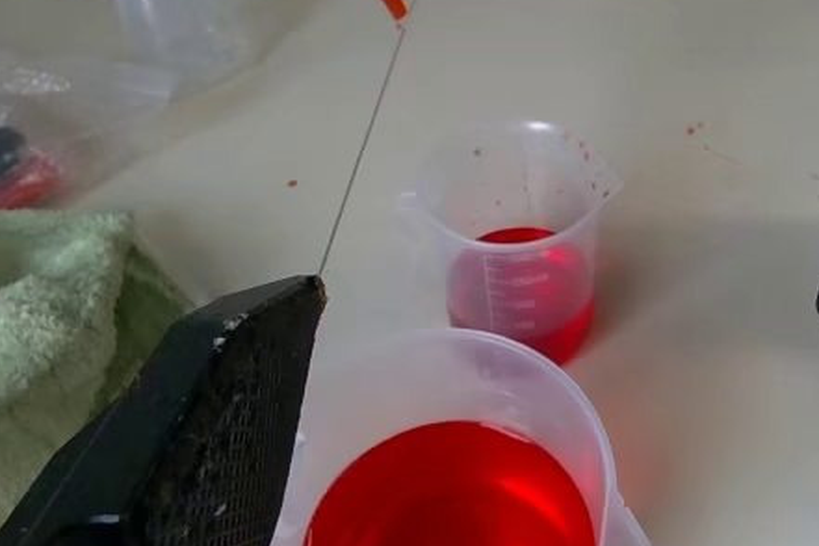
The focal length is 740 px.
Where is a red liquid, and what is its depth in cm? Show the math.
Pixel: (535, 305)
Edge pixels: (448, 303), (593, 303)
Apparent size = 593 - 448 = 145 px
Real size: about 6.2 cm
Depth = focal length * real size / apparent size = 740 * 6.2 / 145 = 31.6 cm
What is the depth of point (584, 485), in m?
0.22
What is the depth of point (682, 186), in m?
0.41
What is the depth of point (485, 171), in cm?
32.6
